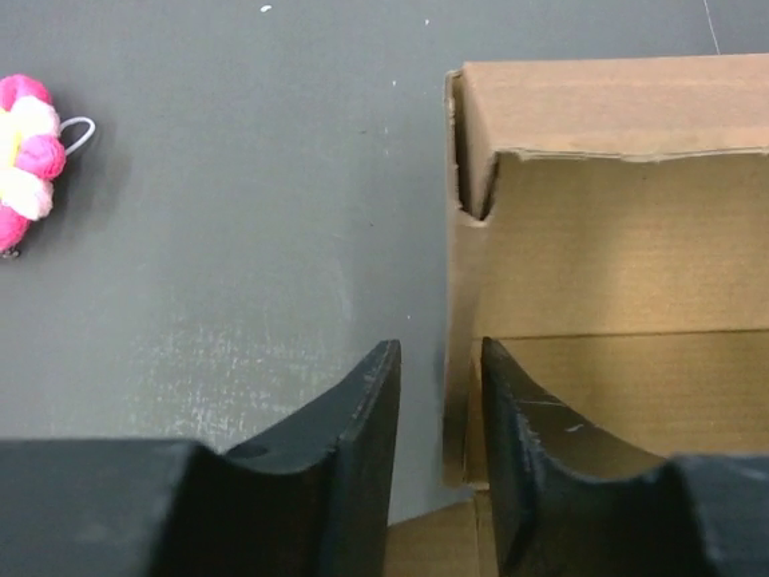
sideways move to the pink flower toy at (34, 154) (meters; positive means left): 0.133
forward TCP travel left to the pink flower toy at (34, 154) (meters): 0.060
